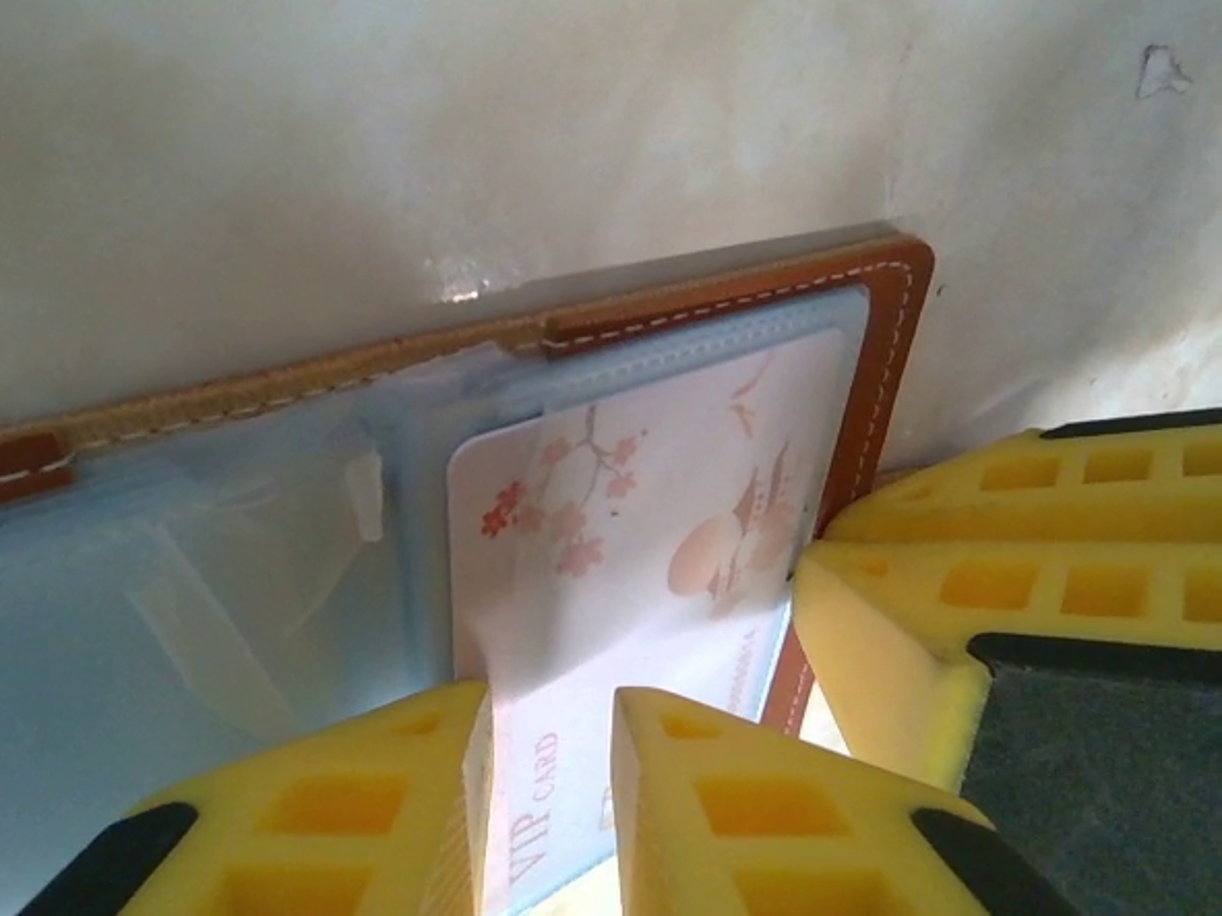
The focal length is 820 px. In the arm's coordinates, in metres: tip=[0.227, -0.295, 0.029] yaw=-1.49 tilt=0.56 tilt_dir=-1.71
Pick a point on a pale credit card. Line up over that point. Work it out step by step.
Pale credit card: at (633, 524)
Spot straight below the gripper: (525, 683)
Error right in the image ≈ 0.015 m
Error up in the image ≈ 0.019 m
Image right, in the arm's axes = (cos(yaw), sin(yaw)) = (cos(-1.49), sin(-1.49)) = (0.081, -0.997)
Image up, in the arm's axes = (-sin(yaw), cos(yaw)) = (0.997, 0.081)
Move = error right * image right + error up * image up = 0.015 * (0.081, -0.997) + 0.019 * (0.997, 0.081) = (0.020, -0.013) m
Target = tip + move = (0.227, -0.295) + (0.020, -0.013) = (0.247, -0.308) m
Length of the move = sqrt(0.020^2 + (-0.013)^2) = 0.024 m
Lined up before the move (within 0.02 m)? 0.024 >= 0.02, so no
